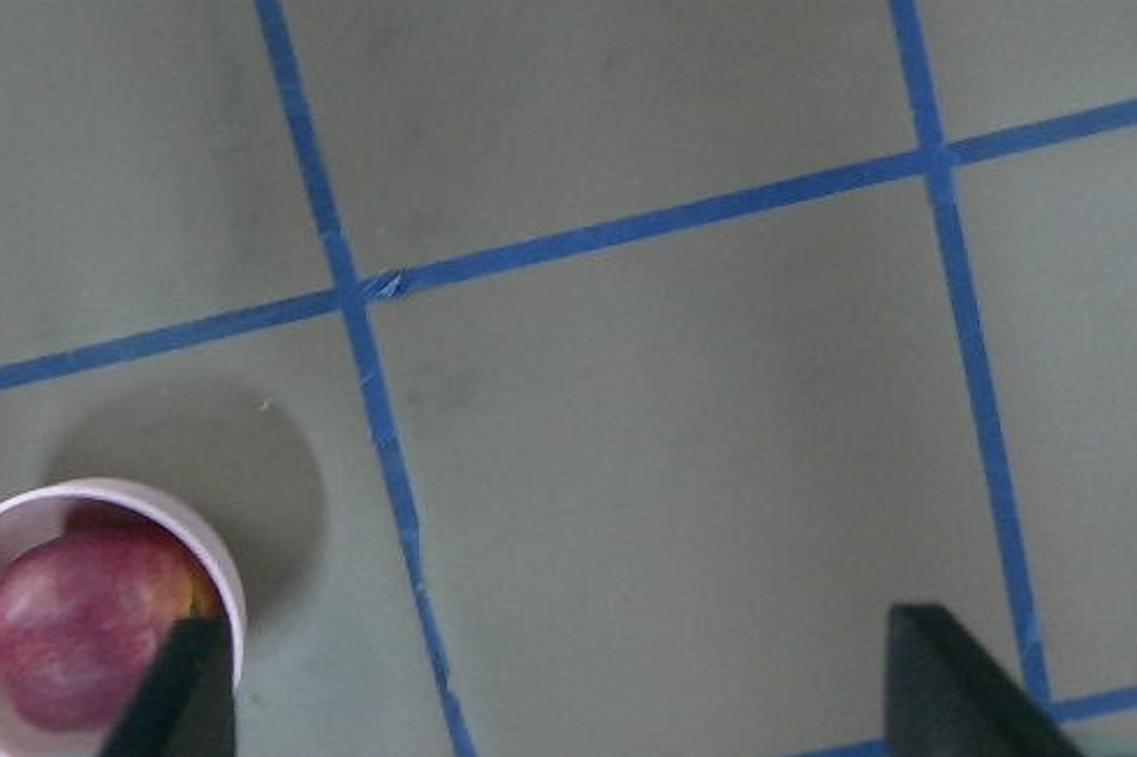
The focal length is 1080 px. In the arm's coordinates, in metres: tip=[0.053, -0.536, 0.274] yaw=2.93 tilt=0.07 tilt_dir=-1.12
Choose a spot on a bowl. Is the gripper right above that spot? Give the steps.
Bowl: at (33, 517)
Going straight down, the gripper lands at: (536, 357)
Error right in the image ~ -0.198 m
Error up in the image ~ -0.057 m
Image right, in the arm's axes = (cos(yaw), sin(yaw)) = (cos(2.93), sin(2.93)) = (-0.978, 0.210)
Image up, in the arm's axes = (-sin(yaw), cos(yaw)) = (-0.210, -0.978)
Move = error right * image right + error up * image up = -0.198 * (-0.978, 0.210) + (-0.057) * (-0.210, -0.978) = (0.206, 0.014) m
Target = tip + move = (0.053, -0.536) + (0.206, 0.014) = (0.259, -0.522) m
Distance to move = sqrt(0.206**2 + 0.014**2) = 0.206 m
Lined up (within 0.02 m)? 0.206 >= 0.02, so no
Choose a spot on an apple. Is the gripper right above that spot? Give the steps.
Apple: at (89, 603)
Going straight down, the gripper lands at: (536, 357)
Error right in the image ~ -0.162 m
Error up in the image ~ -0.077 m
Image right, in the arm's axes = (cos(yaw), sin(yaw)) = (cos(2.93), sin(2.93)) = (-0.978, 0.210)
Image up, in the arm's axes = (-sin(yaw), cos(yaw)) = (-0.210, -0.978)
Move = error right * image right + error up * image up = -0.162 * (-0.978, 0.210) + (-0.077) * (-0.210, -0.978) = (0.175, 0.041) m
Target = tip + move = (0.053, -0.536) + (0.175, 0.041) = (0.228, -0.495) m
Distance to move = sqrt(0.175**2 + 0.041**2) = 0.180 m
Lined up (within 0.02 m)? 0.180 >= 0.02, so no
